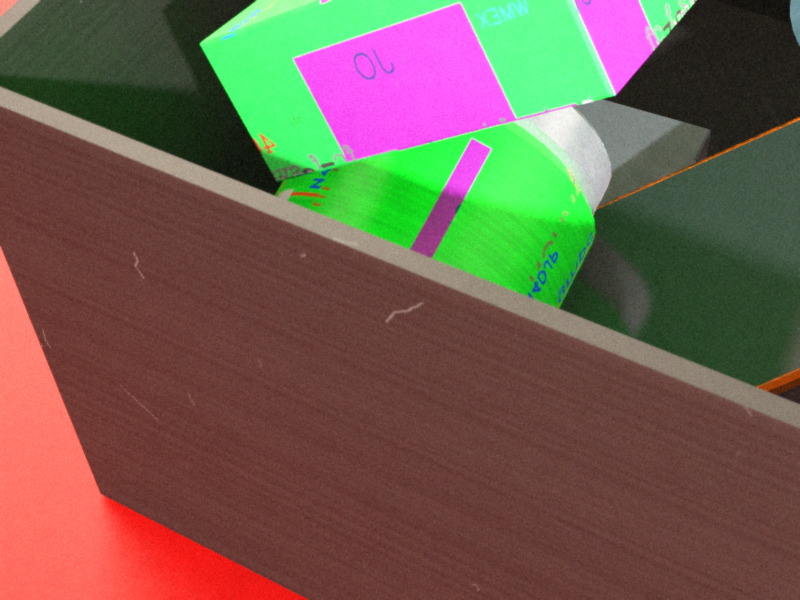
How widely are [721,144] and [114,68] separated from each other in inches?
9.63

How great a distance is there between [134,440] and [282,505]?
49mm

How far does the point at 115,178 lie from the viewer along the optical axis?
0.299 metres

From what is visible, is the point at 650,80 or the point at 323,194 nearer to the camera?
the point at 323,194

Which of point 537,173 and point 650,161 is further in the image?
point 650,161

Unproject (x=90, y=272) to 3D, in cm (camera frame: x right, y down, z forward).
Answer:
(-7.2, -0.6, 33.6)

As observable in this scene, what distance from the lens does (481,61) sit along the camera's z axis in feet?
0.937

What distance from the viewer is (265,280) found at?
297 millimetres

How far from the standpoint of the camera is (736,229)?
42.3cm

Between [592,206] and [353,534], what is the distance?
11.3 centimetres

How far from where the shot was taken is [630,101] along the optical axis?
0.533 m

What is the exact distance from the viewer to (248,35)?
313mm

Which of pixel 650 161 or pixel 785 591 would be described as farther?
pixel 650 161

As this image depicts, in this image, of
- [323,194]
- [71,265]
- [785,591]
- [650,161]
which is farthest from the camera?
[650,161]

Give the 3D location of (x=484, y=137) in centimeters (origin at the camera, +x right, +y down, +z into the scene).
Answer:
(2.2, -4.1, 36.7)

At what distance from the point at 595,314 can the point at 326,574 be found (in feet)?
0.358

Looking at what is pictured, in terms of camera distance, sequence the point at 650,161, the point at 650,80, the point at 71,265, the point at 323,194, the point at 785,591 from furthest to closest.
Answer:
the point at 650,80 → the point at 650,161 → the point at 323,194 → the point at 71,265 → the point at 785,591

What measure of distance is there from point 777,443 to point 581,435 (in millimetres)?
42

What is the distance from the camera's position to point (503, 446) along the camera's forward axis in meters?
0.296

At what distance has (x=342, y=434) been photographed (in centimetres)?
32.9

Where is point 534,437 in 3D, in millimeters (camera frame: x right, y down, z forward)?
(27, 27, 287)

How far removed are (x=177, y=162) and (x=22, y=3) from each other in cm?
6.5

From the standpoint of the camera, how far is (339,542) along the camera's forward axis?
374 millimetres
